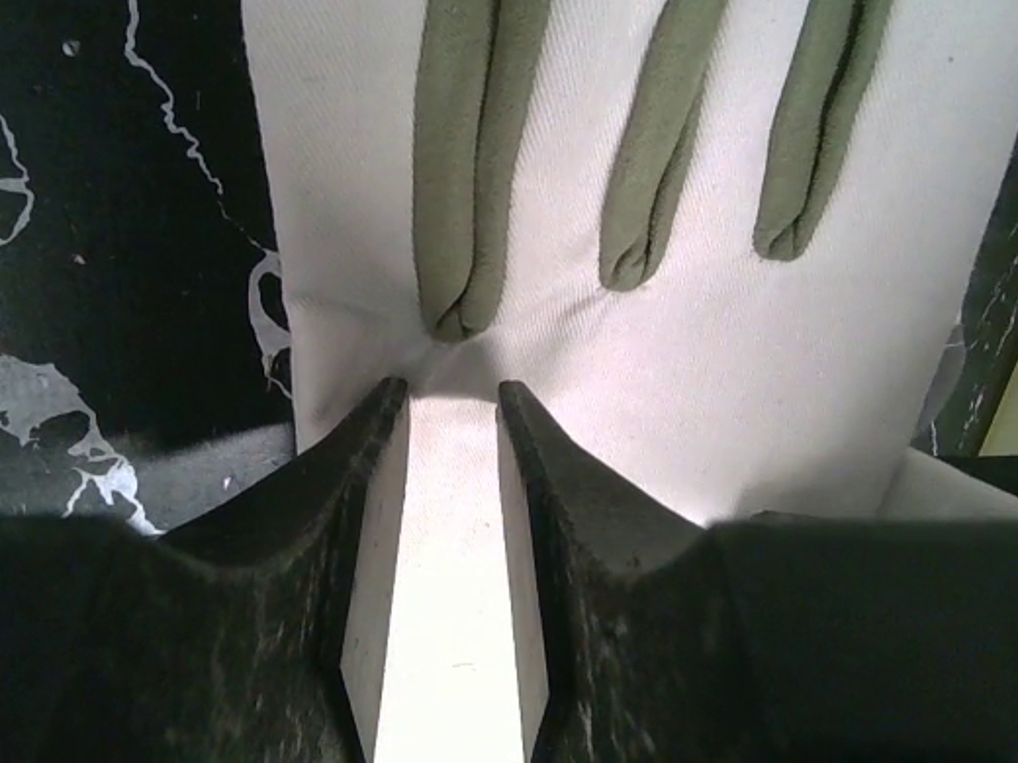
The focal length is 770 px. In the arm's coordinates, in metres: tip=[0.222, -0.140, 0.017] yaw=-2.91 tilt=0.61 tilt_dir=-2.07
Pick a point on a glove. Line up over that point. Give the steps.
Glove: pixel (639, 108)
Where the gripper would land: (449, 396)
Offset right in the picture ≈ 0.034 m
Offset up in the picture ≈ 0.054 m
Picture right, in the arm's axes = (cos(yaw), sin(yaw)) = (cos(-2.91), sin(-2.91)) = (-0.973, -0.230)
Picture up, in the arm's axes = (-sin(yaw), cos(yaw)) = (0.230, -0.973)
Move = offset right * picture right + offset up * picture up = 0.034 * (-0.973, -0.230) + 0.054 * (0.230, -0.973) = (-0.021, -0.060) m
Target = tip + move = (0.222, -0.140) + (-0.021, -0.060) = (0.201, -0.200) m
Length of the move = sqrt((-0.021)^2 + (-0.060)^2) = 0.064 m
Lined up already (within 0.02 m)? 0.064 >= 0.02, so no
